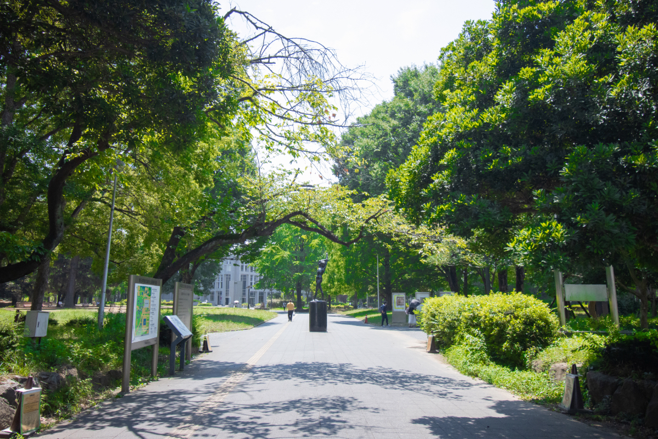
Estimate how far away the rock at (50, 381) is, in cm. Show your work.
Endpoints: (38, 379), (60, 379)
Physical size ≈ 32.6 cm
Size in the image = 60 - 38 = 22 px
Focal length ≈ 450 px
Depth = focal length * physical size / size in the image = 450 * 32.6 / 22 = 666.8 cm
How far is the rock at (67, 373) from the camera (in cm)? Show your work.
Endpoints: (58, 372), (78, 372)
Physical size ≈ 30.5 cm
Size in the image = 78 - 58 = 20 px
Depth = focal length * physical size / size in the image = 450 * 30.5 / 20 = 686.2 cm
